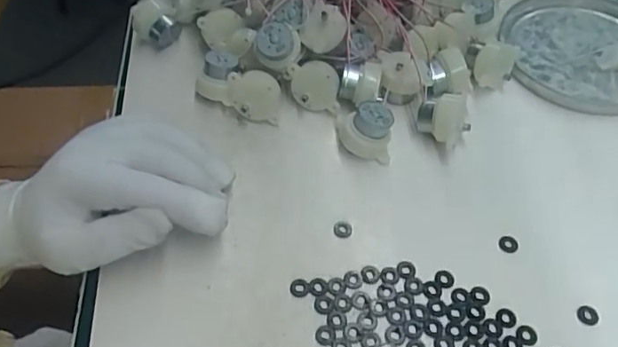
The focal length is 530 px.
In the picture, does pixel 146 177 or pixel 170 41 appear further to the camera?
pixel 170 41

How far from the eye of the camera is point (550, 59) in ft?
1.344

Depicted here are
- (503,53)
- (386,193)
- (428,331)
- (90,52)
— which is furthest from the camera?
(90,52)

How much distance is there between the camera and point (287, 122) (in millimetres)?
363

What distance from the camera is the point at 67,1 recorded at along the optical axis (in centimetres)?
147.4

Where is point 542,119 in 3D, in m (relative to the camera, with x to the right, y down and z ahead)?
(0.164, -0.038, 0.373)

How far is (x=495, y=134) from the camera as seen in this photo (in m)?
0.362

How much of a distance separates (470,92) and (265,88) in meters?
0.141

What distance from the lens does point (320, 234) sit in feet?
1.030

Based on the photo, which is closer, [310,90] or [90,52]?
[310,90]

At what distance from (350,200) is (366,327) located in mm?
81

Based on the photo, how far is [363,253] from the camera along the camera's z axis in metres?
0.305

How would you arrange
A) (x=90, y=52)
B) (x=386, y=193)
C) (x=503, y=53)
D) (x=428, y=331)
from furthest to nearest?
(x=90, y=52)
(x=503, y=53)
(x=386, y=193)
(x=428, y=331)

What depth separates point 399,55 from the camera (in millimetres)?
366

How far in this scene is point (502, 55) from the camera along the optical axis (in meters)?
0.371

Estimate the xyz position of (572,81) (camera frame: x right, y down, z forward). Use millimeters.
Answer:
(196, -69, 396)

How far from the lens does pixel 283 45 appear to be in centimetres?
34.4

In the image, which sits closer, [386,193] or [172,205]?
[172,205]

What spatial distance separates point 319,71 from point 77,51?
1.464m

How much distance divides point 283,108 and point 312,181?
0.058 metres

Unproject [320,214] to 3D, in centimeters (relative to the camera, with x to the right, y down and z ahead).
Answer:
(0.7, 2.5, 32.3)

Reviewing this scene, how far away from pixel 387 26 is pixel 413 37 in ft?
0.068

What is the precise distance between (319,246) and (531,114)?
0.609ft
